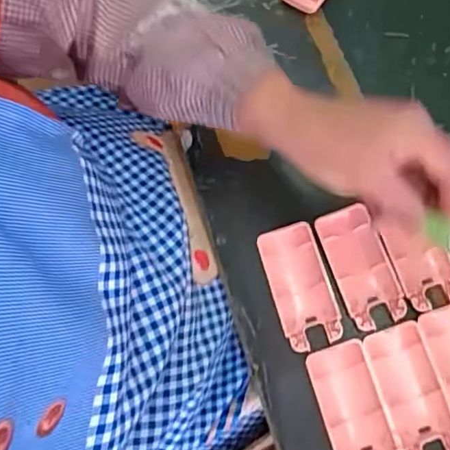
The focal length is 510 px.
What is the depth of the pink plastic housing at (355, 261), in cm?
40.5
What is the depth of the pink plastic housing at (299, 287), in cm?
40.1
